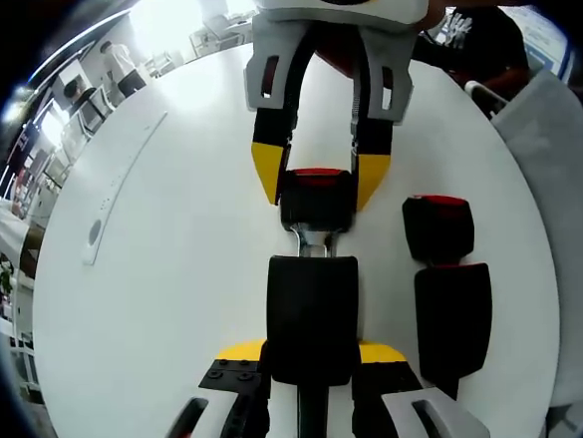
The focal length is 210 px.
The spot at (x=481, y=198) appears at a camera distance of 14.0 cm.
In this photo, of the spot at (x=159, y=231) and the spot at (x=397, y=98), the more distant one is the spot at (x=159, y=231).
Of the spot at (x=170, y=314) and the spot at (x=394, y=71), the camera is farther from the spot at (x=170, y=314).
As far as I can tell, the spot at (x=146, y=284) is 15.3 cm from the camera.
In camera coordinates, the spot at (x=343, y=253) has a depth of 13.9 cm.
